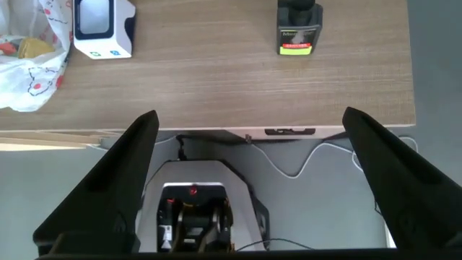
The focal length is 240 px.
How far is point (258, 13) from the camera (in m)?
0.45
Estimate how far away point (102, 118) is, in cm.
47.9
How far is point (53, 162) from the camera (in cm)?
132.9
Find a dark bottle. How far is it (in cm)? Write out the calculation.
Pixel: (296, 32)
Edges: (277, 27), (321, 27)
Span in pixels = 321 − 277 = 44 px
True span ≈ 6.1 cm
Depth = focal length × true span / span in pixels = 240 × 6.1 / 44 = 33.3 cm
